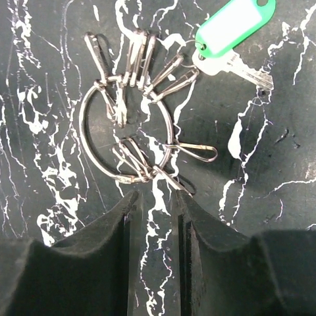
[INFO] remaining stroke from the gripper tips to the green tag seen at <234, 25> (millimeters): 72
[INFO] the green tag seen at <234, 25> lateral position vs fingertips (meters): right 0.051
